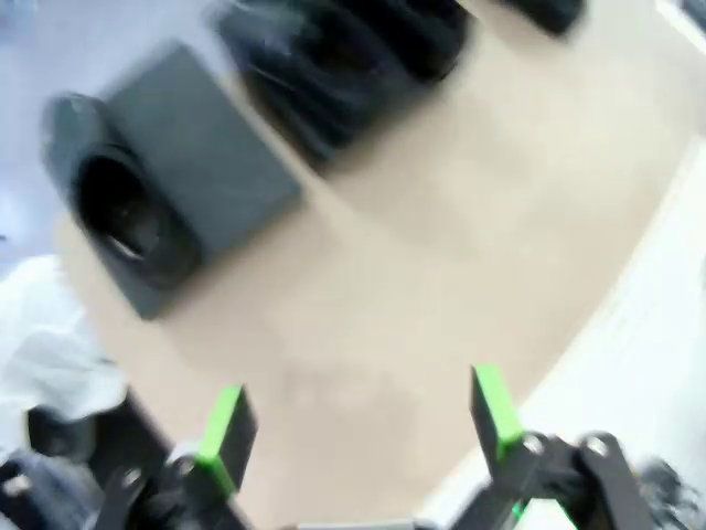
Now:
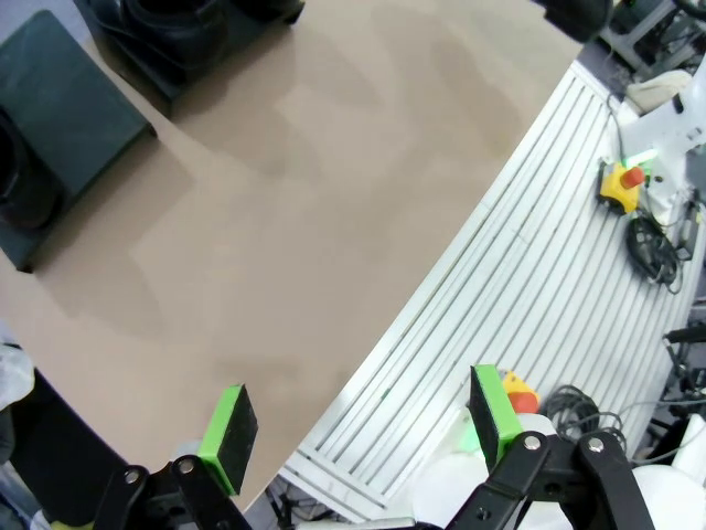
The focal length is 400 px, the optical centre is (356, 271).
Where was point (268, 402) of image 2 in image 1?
[399, 480]
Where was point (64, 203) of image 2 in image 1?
[204, 259]
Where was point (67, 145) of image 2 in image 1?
[208, 196]
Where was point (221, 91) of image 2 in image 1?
[372, 150]
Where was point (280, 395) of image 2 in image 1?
[413, 475]
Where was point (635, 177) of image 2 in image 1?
out of view
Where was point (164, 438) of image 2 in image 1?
[286, 503]
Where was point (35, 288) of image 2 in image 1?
[158, 336]
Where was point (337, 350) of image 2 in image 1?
[474, 436]
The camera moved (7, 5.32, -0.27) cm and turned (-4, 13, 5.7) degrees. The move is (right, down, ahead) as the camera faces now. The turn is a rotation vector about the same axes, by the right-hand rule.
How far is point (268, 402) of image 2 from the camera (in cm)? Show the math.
In image 1: (399, 480)
Lens distortion: too large to triangulate
Estimated depth ≈ 39.9 cm
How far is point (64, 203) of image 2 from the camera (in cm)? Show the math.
In image 1: (204, 259)
Lens distortion: too large to triangulate
Estimated depth ≈ 33.2 cm
